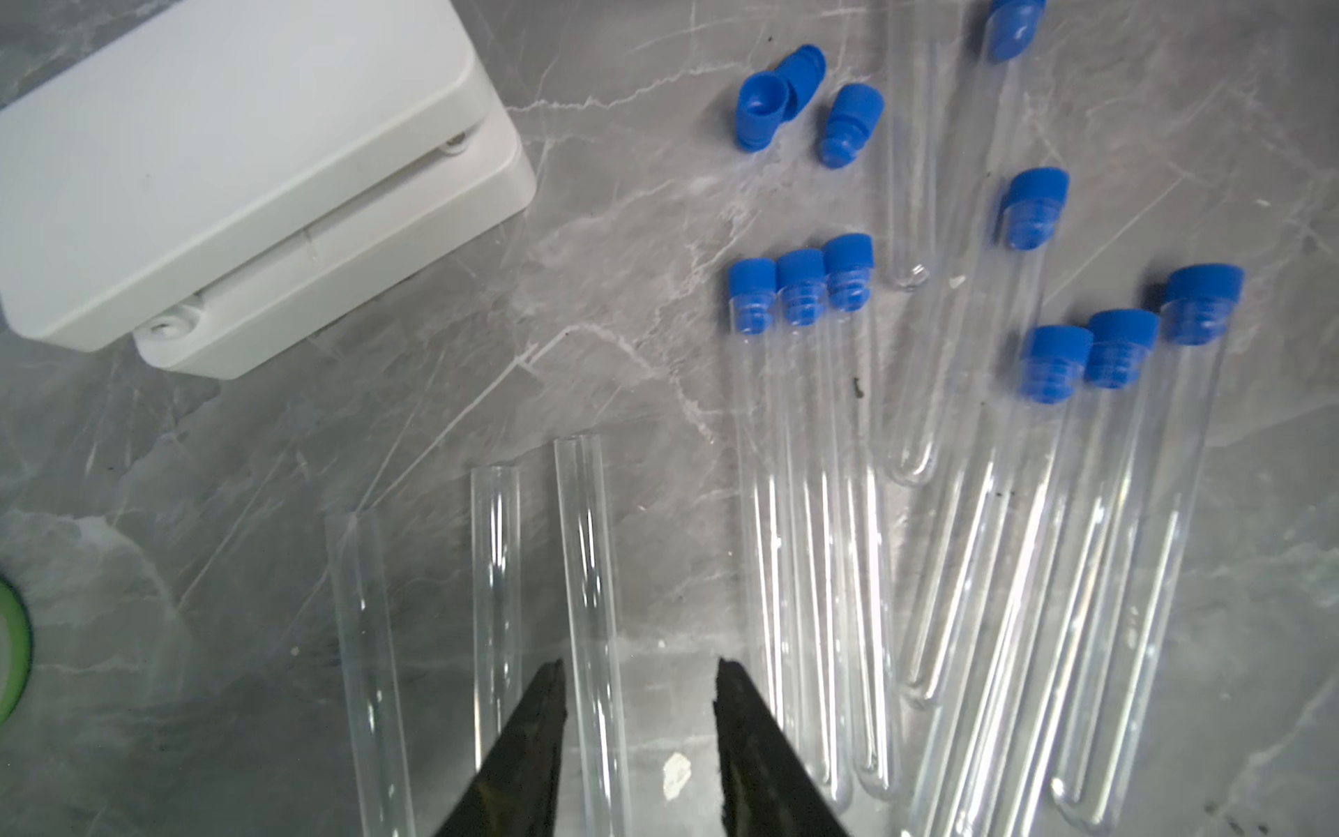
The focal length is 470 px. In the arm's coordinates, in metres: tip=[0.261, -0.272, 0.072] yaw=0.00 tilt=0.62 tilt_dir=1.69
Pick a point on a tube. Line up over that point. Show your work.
Tube: at (351, 530)
Spot straight below the gripper: (666, 613)
Offset right in the picture ≈ -0.111 m
Offset up in the picture ≈ 0.025 m
Picture right, in the arm's axes = (cos(yaw), sin(yaw)) = (cos(0.00), sin(0.00)) = (1.000, 0.000)
Picture up, in the arm's axes = (-sin(yaw), cos(yaw)) = (0.000, 1.000)
Move = offset right × picture right + offset up × picture up = -0.111 × (1.000, 0.000) + 0.025 × (0.000, 1.000) = (-0.111, 0.025) m
New position = tip + move = (0.261, -0.272) + (-0.111, 0.025) = (0.150, -0.247) m
Distance to move = √((-0.111)² + 0.025²) = 0.114 m
Already lined up (within 0.02 m)? 0.114 ≥ 0.02, so no
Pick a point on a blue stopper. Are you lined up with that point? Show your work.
Blue stopper: at (858, 109)
Spot straight below the gripper: (666, 613)
Offset right in the picture ≈ 0.066 m
Offset up in the picture ≈ 0.153 m
Picture right, in the arm's axes = (cos(yaw), sin(yaw)) = (cos(0.00), sin(0.00)) = (1.000, 0.000)
Picture up, in the arm's axes = (-sin(yaw), cos(yaw)) = (0.000, 1.000)
Move = offset right × picture right + offset up × picture up = 0.066 × (1.000, 0.000) + 0.153 × (0.000, 1.000) = (0.066, 0.153) m
New position = tip + move = (0.261, -0.272) + (0.066, 0.153) = (0.327, -0.119) m
Distance to move = √(0.066² + 0.153²) = 0.167 m
Lined up (within 0.02 m)? 0.167 ≥ 0.02, so no
